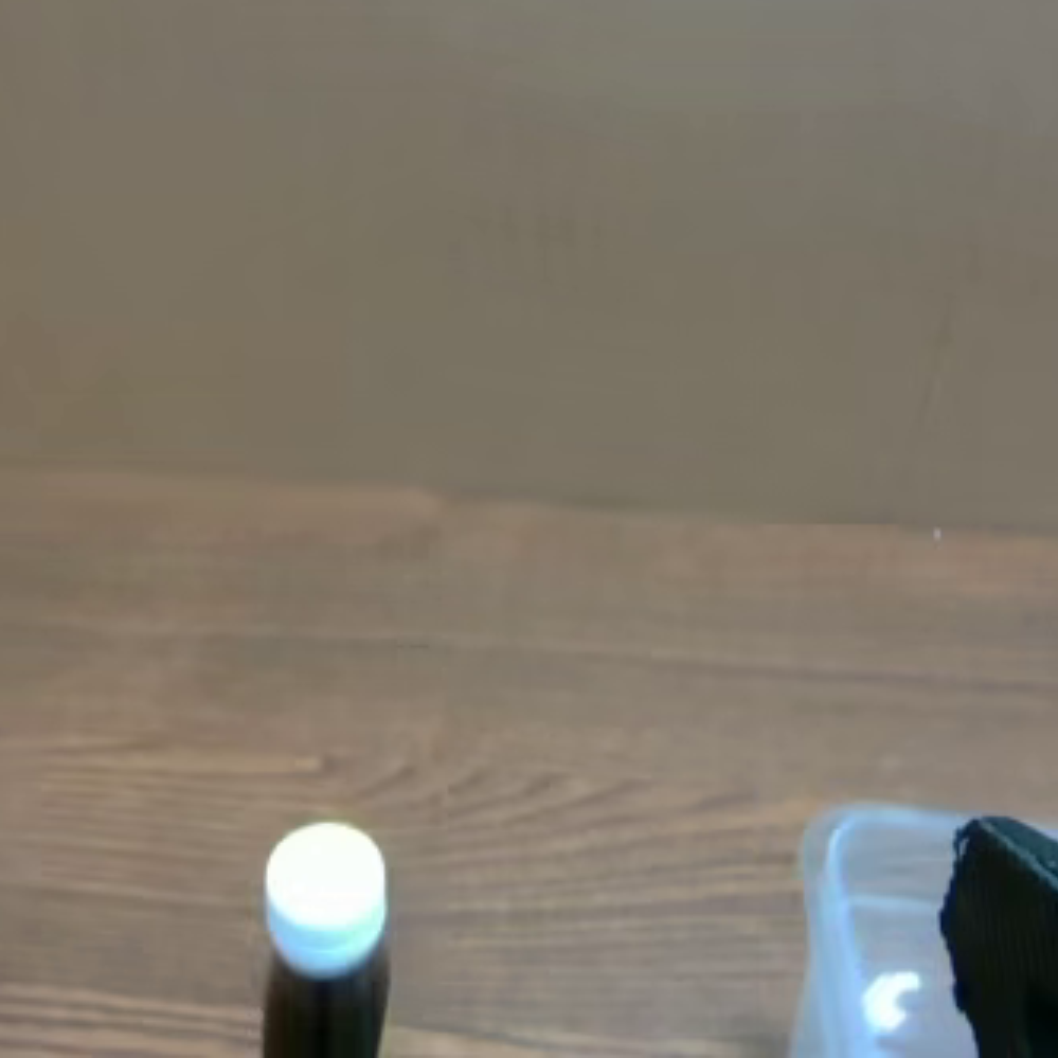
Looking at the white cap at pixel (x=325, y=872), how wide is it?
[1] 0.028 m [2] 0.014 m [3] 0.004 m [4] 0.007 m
[1] 0.028 m
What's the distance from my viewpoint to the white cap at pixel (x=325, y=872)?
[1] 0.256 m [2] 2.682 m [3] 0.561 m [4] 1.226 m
[1] 0.256 m
